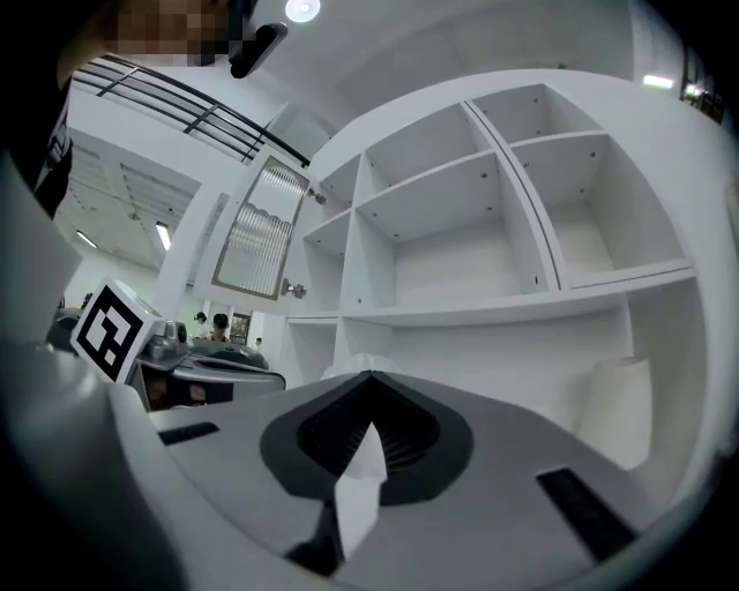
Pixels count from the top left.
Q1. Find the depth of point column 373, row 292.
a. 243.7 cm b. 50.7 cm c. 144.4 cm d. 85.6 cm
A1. b

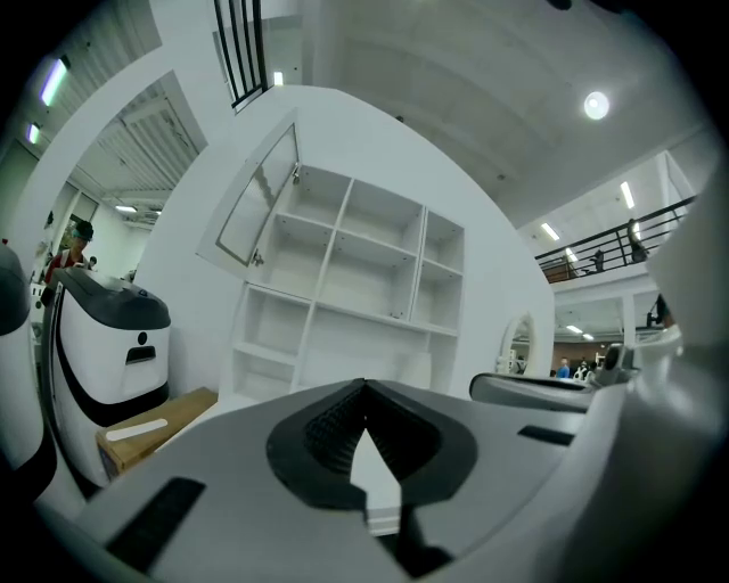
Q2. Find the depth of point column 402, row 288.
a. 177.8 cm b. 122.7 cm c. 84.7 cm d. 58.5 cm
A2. c

